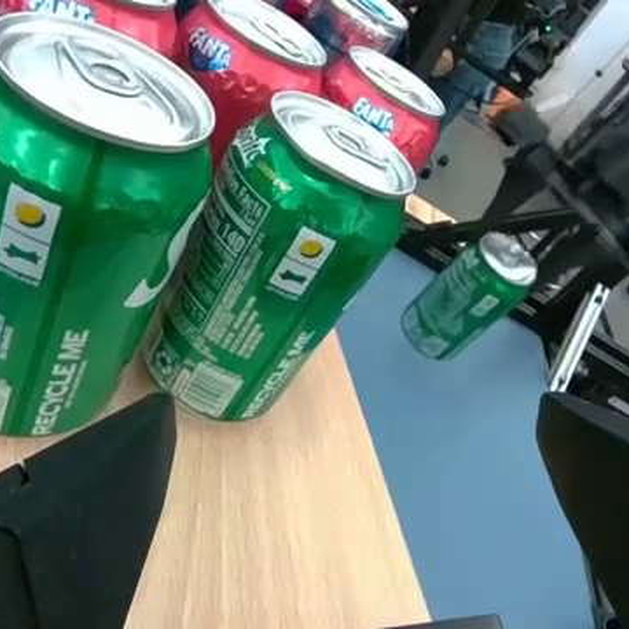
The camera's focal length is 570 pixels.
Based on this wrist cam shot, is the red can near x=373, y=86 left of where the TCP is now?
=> No.
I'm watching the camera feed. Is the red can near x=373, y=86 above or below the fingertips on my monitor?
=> Above.
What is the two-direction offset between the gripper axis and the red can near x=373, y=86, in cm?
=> Right by 1.9 cm / up by 6.8 cm.
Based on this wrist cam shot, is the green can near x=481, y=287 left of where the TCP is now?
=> No.
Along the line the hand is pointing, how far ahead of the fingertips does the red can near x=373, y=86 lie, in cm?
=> Approximately 17.8 cm.
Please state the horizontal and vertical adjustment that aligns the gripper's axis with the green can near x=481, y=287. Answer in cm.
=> Right by 14.0 cm / down by 8.5 cm.
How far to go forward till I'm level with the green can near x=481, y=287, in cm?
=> Approximately 37.6 cm.
